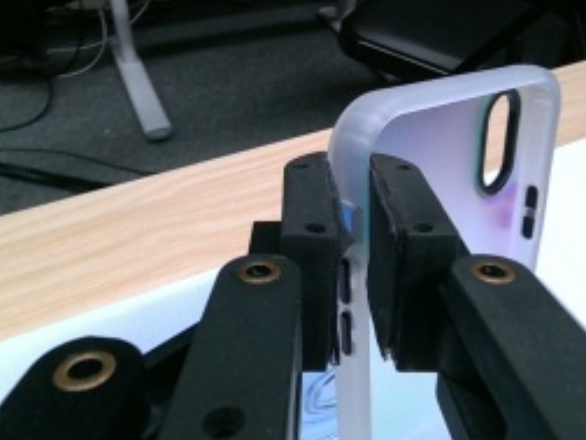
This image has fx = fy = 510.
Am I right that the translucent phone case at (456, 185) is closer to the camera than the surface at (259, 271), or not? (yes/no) no
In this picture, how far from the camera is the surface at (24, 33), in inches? It's about 51.0 inches away.
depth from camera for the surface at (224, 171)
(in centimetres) 32.1 centimetres.
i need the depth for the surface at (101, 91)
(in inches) 57.3 inches from the camera.
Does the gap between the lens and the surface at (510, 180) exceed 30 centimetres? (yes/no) no
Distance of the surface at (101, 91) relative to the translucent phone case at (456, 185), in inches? My estimate is 57.7 inches.
